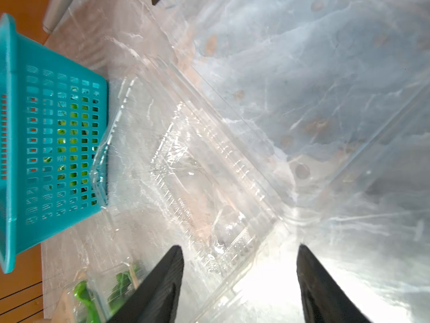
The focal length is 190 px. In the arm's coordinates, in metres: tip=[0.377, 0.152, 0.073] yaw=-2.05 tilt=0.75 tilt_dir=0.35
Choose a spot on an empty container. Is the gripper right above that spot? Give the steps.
Empty container: at (206, 186)
Spot straight below the gripper: (285, 220)
Offset right in the picture ~ -0.080 m
Offset up in the picture ~ 0.015 m
Picture right, in the arm's axes = (cos(yaw), sin(yaw)) = (cos(-2.05), sin(-2.05)) = (-0.461, -0.887)
Picture up, in the arm's axes = (-sin(yaw), cos(yaw)) = (0.887, -0.461)
Move = offset right * picture right + offset up * picture up = -0.080 * (-0.461, -0.887) + 0.015 * (0.887, -0.461) = (0.050, 0.064) m
Goal = tip + move = (0.377, 0.152) + (0.050, 0.064) = (0.427, 0.216) m
Length of the move = sqrt(0.050**2 + 0.064**2) = 0.081 m
Lined up (within 0.02 m)? 0.081 >= 0.02, so no
